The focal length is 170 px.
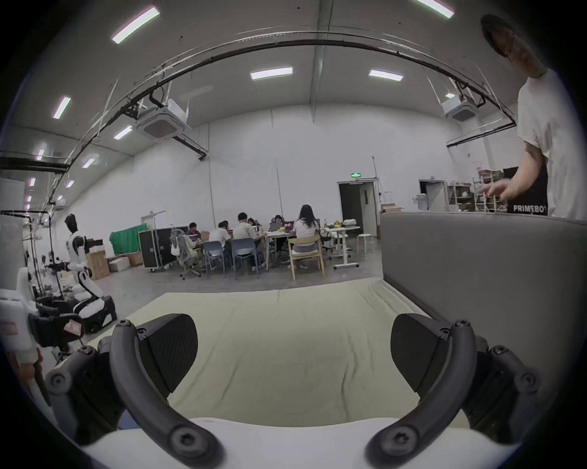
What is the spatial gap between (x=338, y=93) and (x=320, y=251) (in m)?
5.82

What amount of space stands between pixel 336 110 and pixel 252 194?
15.240ft

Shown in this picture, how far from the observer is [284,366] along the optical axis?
21.21 inches

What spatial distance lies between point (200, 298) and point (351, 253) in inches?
149.21

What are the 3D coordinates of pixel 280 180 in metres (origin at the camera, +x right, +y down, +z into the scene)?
(-0.447, -1.885, 5.844)

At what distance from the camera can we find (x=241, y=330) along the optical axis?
2.630ft

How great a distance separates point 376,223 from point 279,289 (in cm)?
507.6

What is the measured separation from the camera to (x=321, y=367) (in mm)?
512

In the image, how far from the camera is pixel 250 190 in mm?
5882

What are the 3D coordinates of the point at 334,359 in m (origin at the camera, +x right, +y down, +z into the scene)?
(0.159, 0.478, 0.543)

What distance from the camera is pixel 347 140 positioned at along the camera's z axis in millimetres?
5662

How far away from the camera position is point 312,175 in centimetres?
582.4

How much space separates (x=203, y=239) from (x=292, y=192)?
328.7 centimetres

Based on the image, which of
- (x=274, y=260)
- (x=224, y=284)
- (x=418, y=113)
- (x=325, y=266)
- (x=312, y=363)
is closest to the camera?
(x=312, y=363)

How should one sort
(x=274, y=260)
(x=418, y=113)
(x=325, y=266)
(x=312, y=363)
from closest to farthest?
(x=312, y=363), (x=325, y=266), (x=274, y=260), (x=418, y=113)

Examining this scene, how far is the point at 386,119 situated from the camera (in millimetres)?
5494

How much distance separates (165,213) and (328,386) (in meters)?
7.86

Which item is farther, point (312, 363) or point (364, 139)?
point (364, 139)

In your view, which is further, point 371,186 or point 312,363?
point 371,186

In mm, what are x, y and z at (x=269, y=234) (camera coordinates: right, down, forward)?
(-502, 1, 3584)

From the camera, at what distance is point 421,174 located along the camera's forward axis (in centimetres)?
576.0

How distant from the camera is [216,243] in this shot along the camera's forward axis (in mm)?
3342

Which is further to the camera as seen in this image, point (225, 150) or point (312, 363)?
point (225, 150)
